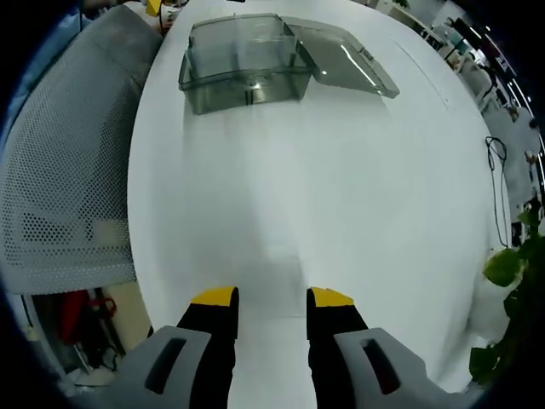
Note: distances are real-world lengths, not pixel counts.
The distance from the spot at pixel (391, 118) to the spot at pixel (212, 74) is 22.4 cm.
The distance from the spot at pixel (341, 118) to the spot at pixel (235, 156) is 11.5 cm.
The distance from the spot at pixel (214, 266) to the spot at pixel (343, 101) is 21.1 cm.
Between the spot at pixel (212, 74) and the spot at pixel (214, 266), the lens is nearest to the spot at pixel (214, 266).
